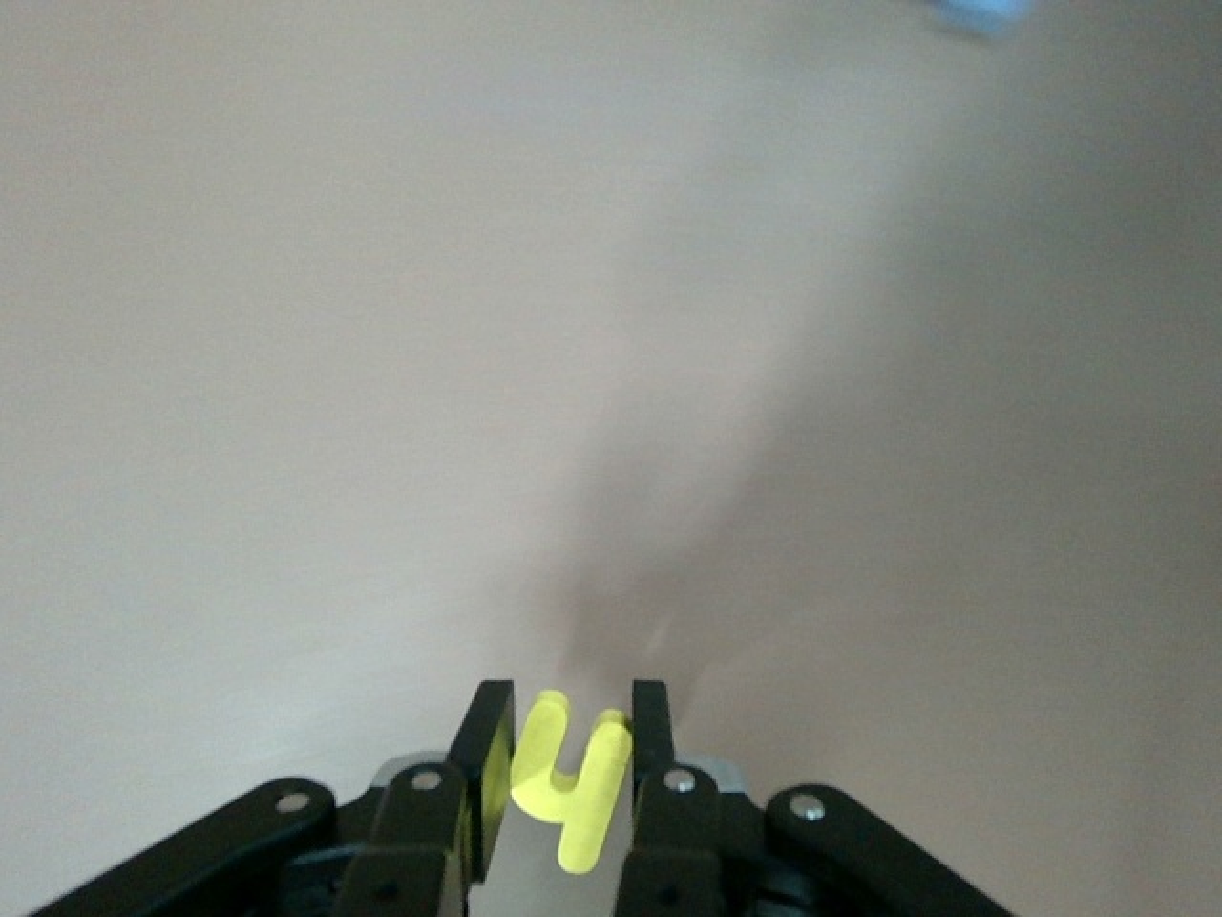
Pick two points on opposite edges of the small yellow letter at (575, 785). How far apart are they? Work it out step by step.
True size ≈ 2.2 cm
Endpoints: (512, 764), (617, 799)
Apparent size = sqrt((617 - 512)^2 + (799 - 764)^2) = 111 px
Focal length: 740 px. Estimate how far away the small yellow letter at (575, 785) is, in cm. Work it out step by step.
Distance from the camera = focal length * true size / apparent size = 740 * 2.2 / 111 = 14.7 cm
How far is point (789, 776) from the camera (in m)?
0.19
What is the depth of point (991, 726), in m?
0.18
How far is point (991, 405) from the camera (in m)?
0.18
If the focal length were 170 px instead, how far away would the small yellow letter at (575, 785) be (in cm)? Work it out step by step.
Distance from the camera = focal length * true size / apparent size = 170 * 2.2 / 111 = 3.4 cm
